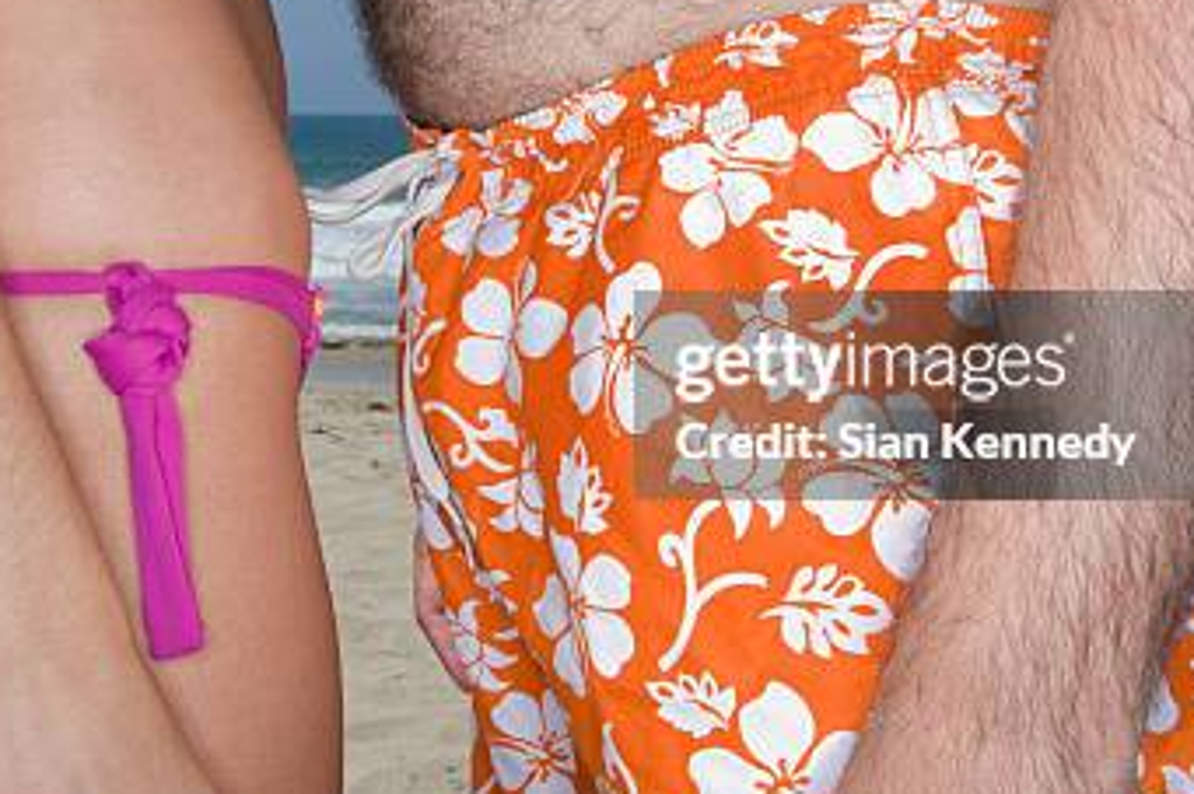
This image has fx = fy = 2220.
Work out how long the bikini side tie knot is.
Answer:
about 0.14 meters
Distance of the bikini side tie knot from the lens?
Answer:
about 0.77 meters
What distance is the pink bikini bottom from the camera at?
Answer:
about 0.77 meters
